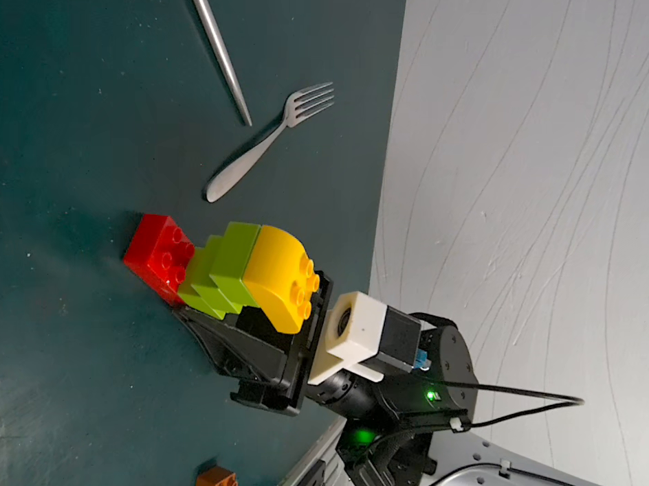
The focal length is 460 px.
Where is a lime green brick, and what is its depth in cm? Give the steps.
Position in the image: (241, 235)
Endpoints: (232, 303), (235, 222)
Size in the image = √((235 − 232)² + (303 − 222)²) = 81 px
Actual size ≈ 4.1 cm
Distance = focal length × actual size / size in the image = 460 × 4.1 / 81 = 23.3 cm
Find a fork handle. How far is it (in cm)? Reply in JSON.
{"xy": [236, 169], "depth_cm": 35.1}
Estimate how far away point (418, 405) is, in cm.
34.8
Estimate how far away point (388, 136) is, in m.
0.73
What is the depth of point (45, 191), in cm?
21.5
